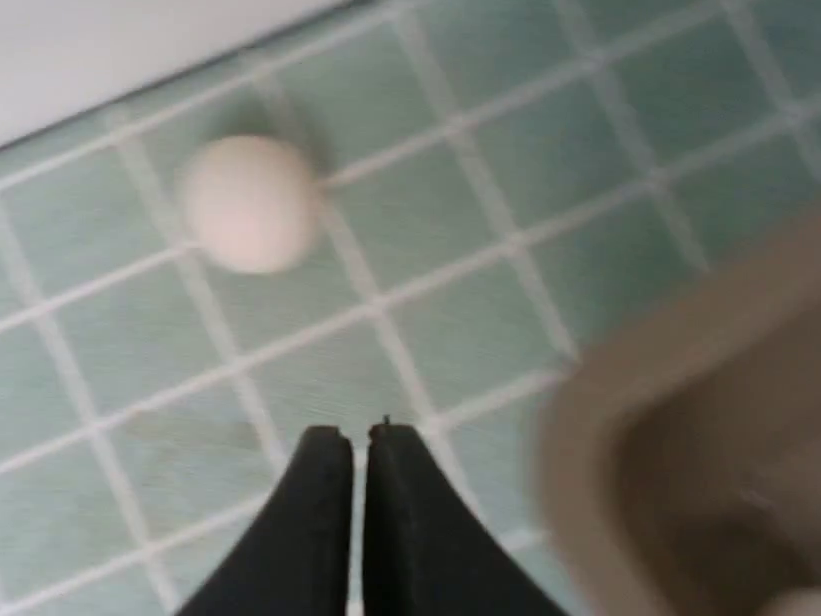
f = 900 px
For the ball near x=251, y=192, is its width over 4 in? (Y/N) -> N.
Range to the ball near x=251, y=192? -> 26.8 cm.
